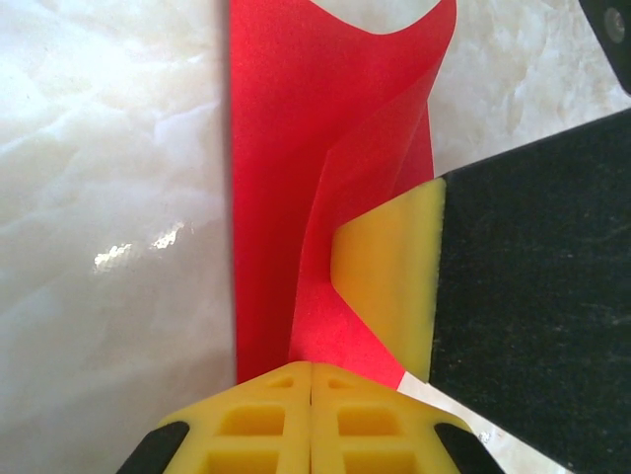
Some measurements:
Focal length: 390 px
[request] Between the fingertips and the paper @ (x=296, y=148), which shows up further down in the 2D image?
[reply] The fingertips are further down in the 2D image.
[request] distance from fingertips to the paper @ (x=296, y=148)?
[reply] Distance is 0.066 metres.
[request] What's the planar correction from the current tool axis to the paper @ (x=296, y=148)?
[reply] You'd move 0.005 metres to the left and 0.045 metres up.
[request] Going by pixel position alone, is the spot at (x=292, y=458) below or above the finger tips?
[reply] The spot at (x=292, y=458) appears below the finger tips in the photo.
